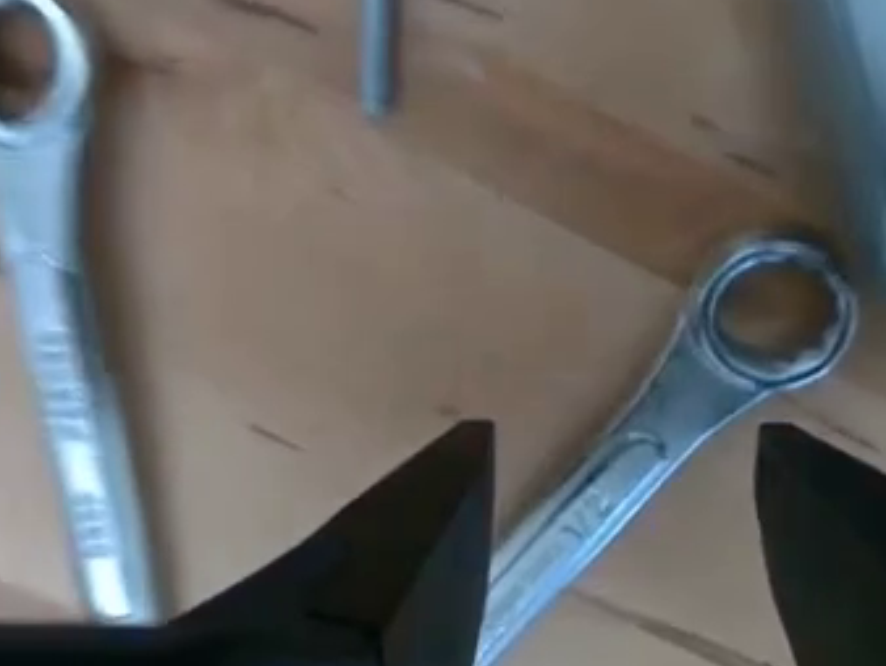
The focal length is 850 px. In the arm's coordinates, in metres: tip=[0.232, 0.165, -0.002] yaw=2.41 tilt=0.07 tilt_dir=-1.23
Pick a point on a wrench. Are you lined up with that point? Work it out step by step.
Wrench: pixel (612, 470)
Going straight down, the gripper lands at: (632, 422)
Error right in the picture: about -0.003 m
Error up in the picture: about -0.008 m
Picture right, in the arm's axes = (cos(yaw), sin(yaw)) = (cos(2.41), sin(2.41)) = (-0.744, 0.668)
Picture up, in the arm's axes = (-sin(yaw), cos(yaw)) = (-0.668, -0.744)
Move = error right * picture right + error up * picture up = -0.003 * (-0.744, 0.668) + (-0.008) * (-0.668, -0.744) = (0.008, 0.004) m
Target = tip + move = (0.232, 0.165) + (0.008, 0.004) = (0.240, 0.169) m
Length of the move = sqrt(0.008^2 + 0.004^2) = 0.009 m
Lined up (within 0.02 m)? 0.009 < 0.02, so yes
